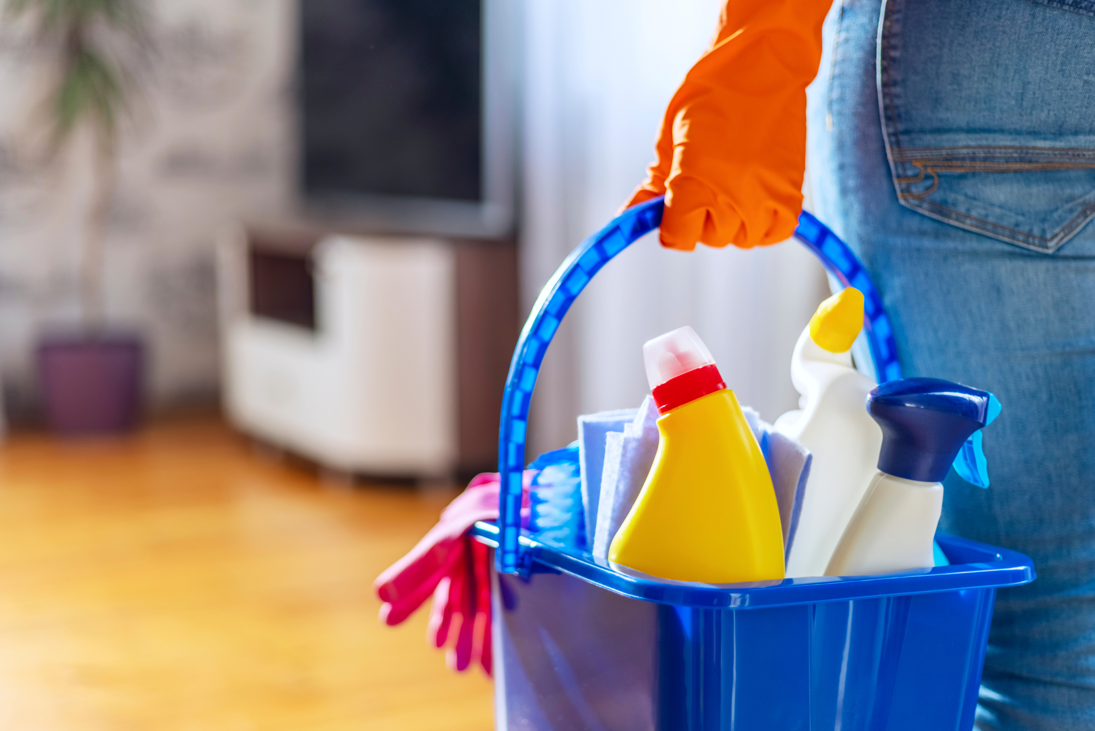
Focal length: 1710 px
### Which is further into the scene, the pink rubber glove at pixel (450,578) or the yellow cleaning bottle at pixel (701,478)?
the pink rubber glove

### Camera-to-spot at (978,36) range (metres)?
1.107 m

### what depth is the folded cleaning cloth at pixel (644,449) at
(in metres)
1.057 m

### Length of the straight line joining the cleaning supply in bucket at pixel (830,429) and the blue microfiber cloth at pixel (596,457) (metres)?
0.157 m

